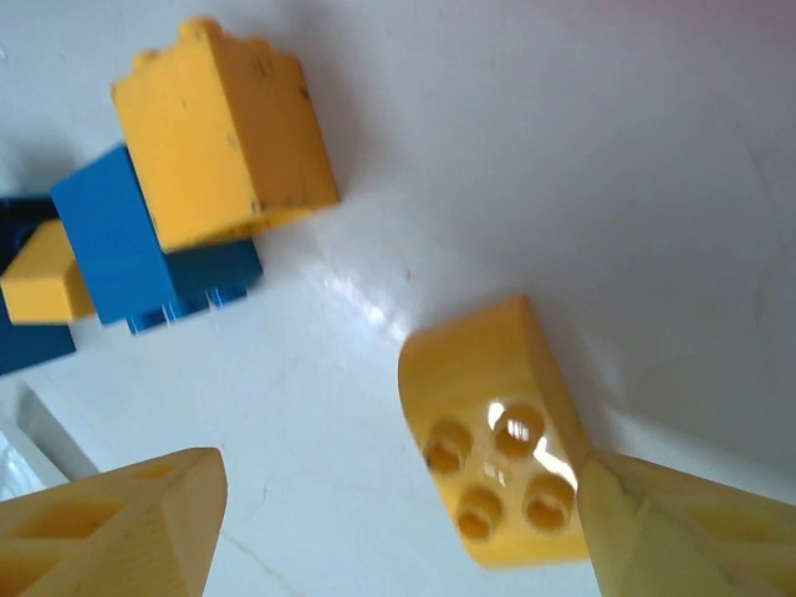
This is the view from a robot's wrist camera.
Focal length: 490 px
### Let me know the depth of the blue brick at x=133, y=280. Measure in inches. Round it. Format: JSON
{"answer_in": 5}

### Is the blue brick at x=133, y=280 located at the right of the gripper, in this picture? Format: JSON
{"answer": false}

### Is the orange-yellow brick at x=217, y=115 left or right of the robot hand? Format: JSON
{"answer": "left"}

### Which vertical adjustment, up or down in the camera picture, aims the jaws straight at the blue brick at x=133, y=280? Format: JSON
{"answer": "up"}

